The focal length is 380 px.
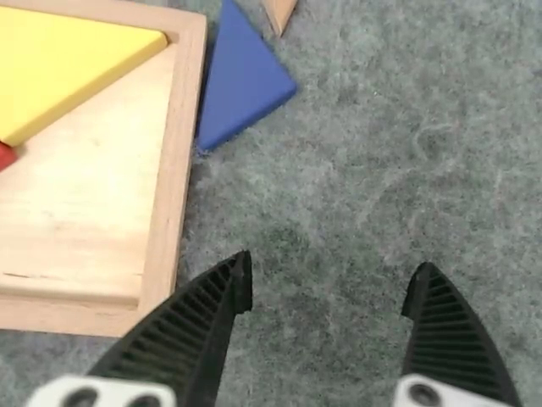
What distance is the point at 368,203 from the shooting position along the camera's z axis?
15.7 cm

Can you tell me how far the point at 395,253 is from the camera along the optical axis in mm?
156

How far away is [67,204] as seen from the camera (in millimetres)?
141

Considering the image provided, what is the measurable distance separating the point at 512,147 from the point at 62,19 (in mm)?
190

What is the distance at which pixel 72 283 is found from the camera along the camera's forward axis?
0.453ft

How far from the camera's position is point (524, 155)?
0.553ft

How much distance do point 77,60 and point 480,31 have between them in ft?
0.56

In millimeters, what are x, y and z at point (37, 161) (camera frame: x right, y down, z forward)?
(-84, -14, 142)

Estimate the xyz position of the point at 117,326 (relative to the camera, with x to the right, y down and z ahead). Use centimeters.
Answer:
(-5.1, 4.4, 13.3)

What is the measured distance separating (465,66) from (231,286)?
14.2 cm

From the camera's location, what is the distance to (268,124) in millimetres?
157

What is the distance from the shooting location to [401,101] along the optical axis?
165mm

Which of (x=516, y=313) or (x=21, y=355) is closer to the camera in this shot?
(x=21, y=355)

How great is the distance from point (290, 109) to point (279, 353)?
0.10 m

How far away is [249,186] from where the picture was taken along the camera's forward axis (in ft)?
0.50

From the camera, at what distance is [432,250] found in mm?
159

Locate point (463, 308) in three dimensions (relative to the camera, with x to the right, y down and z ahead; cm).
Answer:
(4.9, 2.7, 9.6)

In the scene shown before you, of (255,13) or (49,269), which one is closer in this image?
(49,269)

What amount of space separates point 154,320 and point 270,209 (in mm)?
70

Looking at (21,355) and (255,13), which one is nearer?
(21,355)
